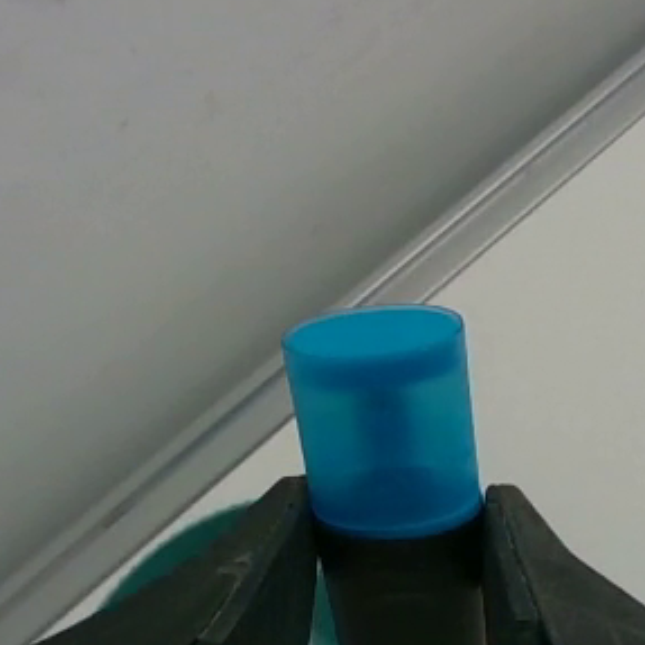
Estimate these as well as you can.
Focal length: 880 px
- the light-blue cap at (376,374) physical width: 25 mm
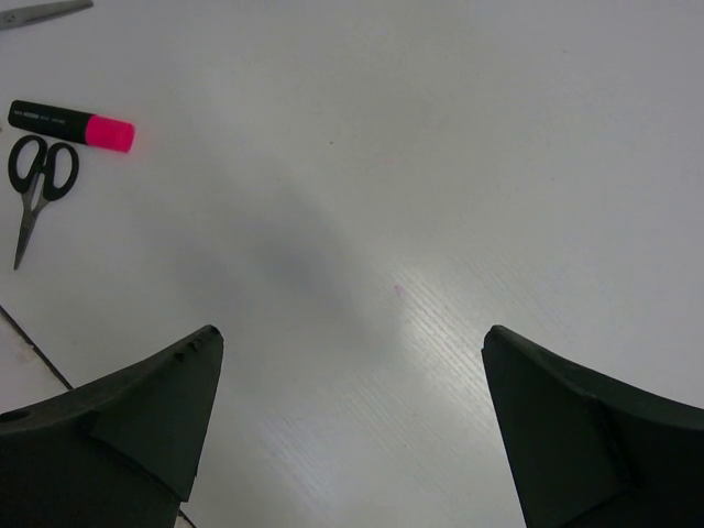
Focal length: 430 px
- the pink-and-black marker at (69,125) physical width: 24 mm
